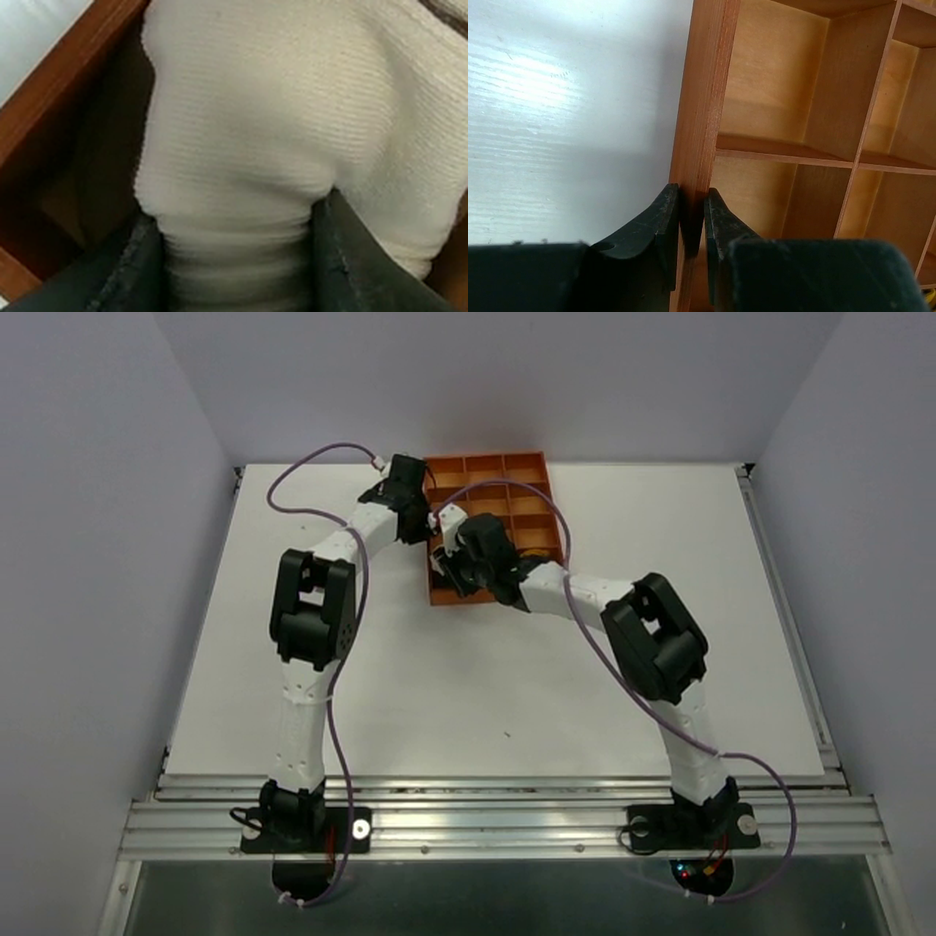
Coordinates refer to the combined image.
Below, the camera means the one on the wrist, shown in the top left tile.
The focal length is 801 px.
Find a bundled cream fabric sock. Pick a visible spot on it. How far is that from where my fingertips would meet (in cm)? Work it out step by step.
Where the fingertips would meet: pixel (244, 209), depth ≈ 14.9 cm
Bundled cream fabric sock: pixel (331, 61), depth ≈ 12.6 cm
Forward = object depth - fingertip depth = 12.6 - 14.9 = -2.3 cm
Right of the fingertips ≈ 1.5 cm
Down from the fingertips ≈ -2.6 cm
Total distance = √(forward² + right² + down²) = √((-2.3)² + 1.5² + (-2.6)²) = 3.8 cm
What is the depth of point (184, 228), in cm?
12.2
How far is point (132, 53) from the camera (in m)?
0.159
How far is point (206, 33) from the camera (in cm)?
12.6
